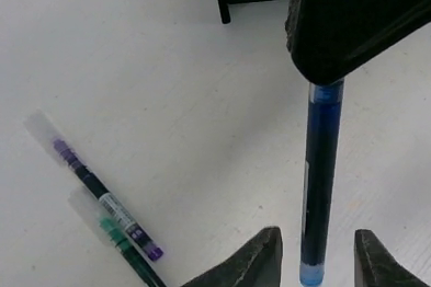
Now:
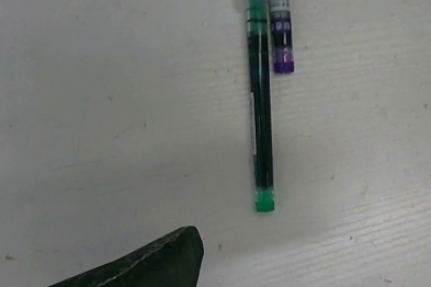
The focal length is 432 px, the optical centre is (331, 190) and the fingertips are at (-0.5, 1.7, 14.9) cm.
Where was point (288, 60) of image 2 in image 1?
[155, 247]
